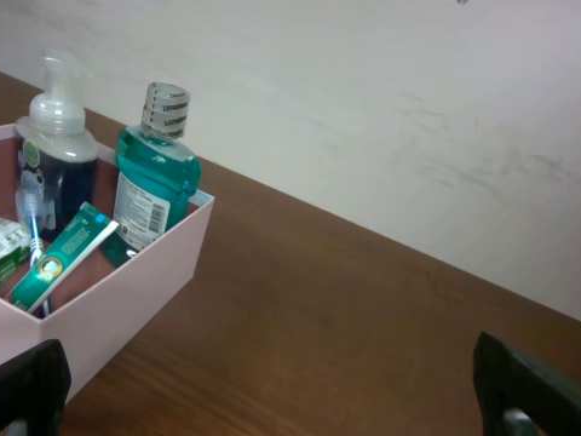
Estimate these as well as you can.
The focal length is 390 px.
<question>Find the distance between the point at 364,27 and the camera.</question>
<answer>21.2 in, roughly.</answer>
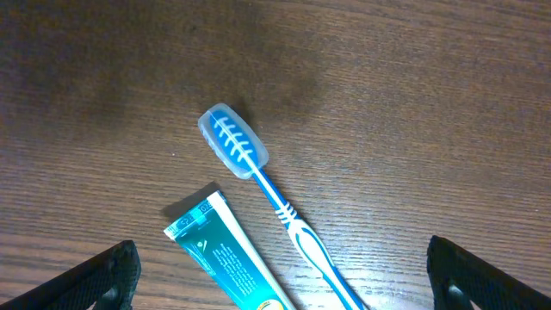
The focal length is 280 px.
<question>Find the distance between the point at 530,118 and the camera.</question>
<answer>6.5 in, roughly.</answer>
